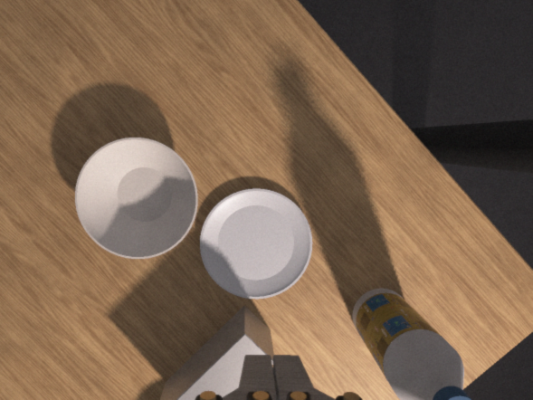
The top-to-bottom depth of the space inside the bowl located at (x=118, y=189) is 4 centimeters.
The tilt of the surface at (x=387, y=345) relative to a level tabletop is 90 degrees.
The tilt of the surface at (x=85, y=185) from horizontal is 57 degrees.
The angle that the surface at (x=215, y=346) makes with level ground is 90 degrees.
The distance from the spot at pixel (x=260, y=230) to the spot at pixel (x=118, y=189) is 17 centimeters.
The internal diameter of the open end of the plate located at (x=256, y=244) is 13 centimeters.
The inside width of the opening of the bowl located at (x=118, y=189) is 13 centimeters.
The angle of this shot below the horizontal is 81 degrees.
